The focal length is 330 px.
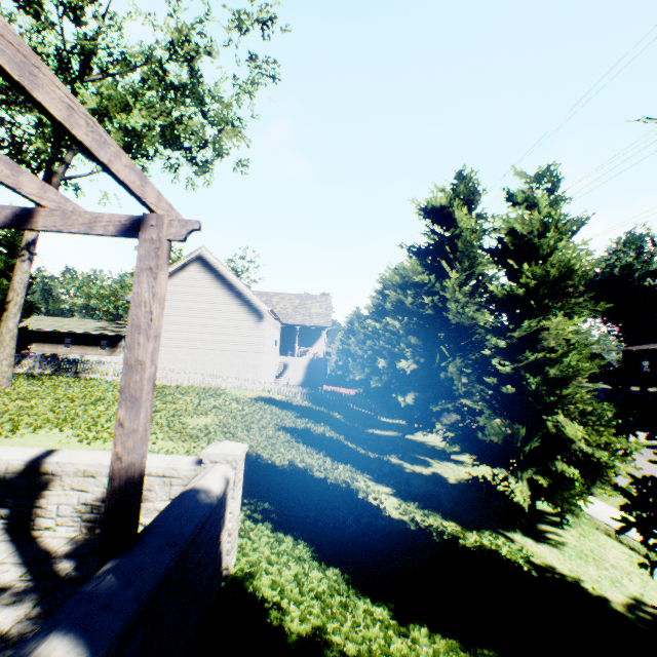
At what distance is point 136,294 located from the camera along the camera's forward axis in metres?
2.27

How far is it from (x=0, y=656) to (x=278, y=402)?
666 inches

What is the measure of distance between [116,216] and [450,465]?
1330 cm

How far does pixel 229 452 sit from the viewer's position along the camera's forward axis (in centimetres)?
377

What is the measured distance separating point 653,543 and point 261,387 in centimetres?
1999

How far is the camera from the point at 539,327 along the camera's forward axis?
26.2ft

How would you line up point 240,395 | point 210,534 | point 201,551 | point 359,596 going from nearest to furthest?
point 201,551 < point 210,534 < point 359,596 < point 240,395

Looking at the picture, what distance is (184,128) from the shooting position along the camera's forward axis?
1616cm

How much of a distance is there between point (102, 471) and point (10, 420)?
8.12 meters

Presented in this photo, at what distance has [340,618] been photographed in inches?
148

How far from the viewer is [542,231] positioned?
827cm

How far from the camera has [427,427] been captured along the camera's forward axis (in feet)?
45.4

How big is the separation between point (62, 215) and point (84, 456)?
286 centimetres

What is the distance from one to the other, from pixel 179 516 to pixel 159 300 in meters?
1.64

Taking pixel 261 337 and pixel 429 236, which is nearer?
pixel 429 236

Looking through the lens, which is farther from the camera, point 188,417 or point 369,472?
point 188,417

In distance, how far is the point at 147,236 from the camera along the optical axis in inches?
91.3

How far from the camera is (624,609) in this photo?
16.9ft

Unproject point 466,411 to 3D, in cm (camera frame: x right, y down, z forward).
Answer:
(552, 330, 1312)

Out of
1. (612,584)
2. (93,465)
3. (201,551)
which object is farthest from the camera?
(612,584)

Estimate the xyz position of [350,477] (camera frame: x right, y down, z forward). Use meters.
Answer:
(0.61, 4.12, 9.06)

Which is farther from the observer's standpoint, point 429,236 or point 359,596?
point 429,236

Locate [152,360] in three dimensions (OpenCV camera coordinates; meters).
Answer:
(-1.23, 0.23, 2.29)
